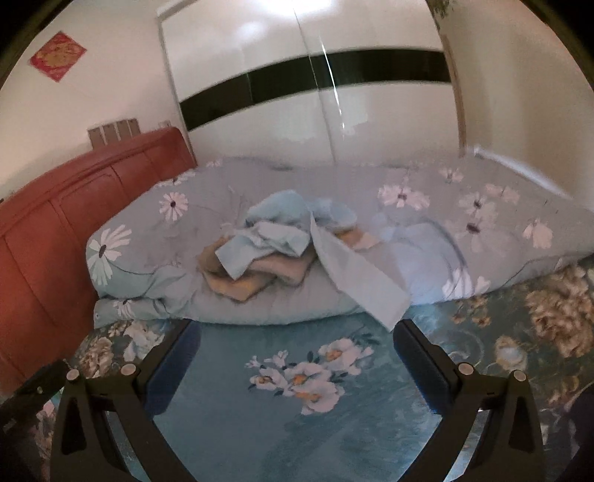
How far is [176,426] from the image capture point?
0.977 ft

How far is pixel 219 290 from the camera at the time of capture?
505mm

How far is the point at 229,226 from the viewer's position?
0.80m

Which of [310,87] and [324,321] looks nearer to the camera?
[324,321]

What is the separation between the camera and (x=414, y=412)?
24.8 cm

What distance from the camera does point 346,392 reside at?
31.2cm

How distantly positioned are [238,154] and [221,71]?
62.4 centimetres

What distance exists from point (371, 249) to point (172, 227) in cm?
64.1

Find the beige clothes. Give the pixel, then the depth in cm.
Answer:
[252,281], 51.5 cm

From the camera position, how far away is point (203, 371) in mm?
407

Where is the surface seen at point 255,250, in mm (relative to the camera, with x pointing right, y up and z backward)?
(-88, 6, -503)

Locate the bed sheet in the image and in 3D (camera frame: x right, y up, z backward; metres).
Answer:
[282,437], at (-0.021, -0.286, -0.268)

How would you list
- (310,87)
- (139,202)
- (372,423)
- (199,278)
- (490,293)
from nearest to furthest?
(372,423) → (490,293) → (199,278) → (139,202) → (310,87)

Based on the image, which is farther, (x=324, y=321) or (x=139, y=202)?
(x=139, y=202)

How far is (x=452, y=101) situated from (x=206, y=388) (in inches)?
78.47

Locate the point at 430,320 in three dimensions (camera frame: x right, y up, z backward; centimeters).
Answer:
(26.4, -13.2, -37.7)

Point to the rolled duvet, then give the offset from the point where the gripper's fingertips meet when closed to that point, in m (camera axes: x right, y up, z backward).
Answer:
(464, 237), offset (0.415, 0.076, -0.321)

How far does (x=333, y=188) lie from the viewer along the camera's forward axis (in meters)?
0.95

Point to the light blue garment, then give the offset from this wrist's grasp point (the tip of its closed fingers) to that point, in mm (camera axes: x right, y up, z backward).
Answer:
(274, 237), offset (-46, 71, -366)

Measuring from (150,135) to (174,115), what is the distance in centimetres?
37.7

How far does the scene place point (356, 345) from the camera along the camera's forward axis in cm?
38.6
